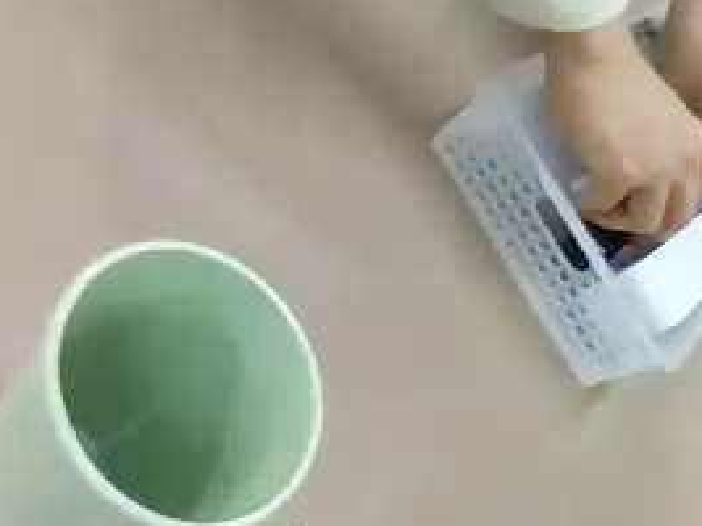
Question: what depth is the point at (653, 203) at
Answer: Approx. 52.9 cm

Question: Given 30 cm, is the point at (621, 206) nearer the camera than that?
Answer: No

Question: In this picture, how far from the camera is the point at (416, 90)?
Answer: Approx. 62.6 cm

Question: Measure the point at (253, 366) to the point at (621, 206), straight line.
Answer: Approx. 30.2 cm

